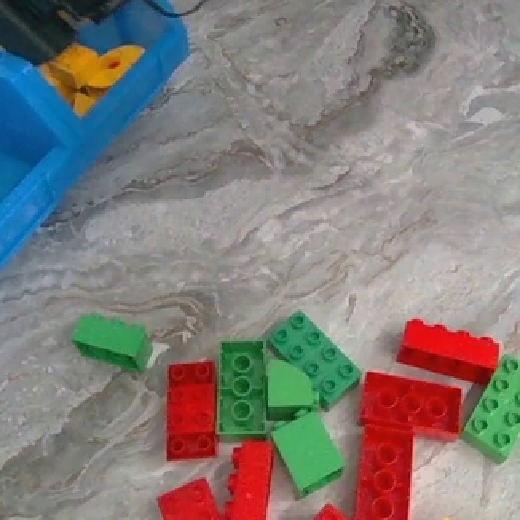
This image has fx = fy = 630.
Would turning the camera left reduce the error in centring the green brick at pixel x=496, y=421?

no

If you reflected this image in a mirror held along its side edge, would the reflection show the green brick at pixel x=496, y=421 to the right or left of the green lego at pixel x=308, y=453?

left

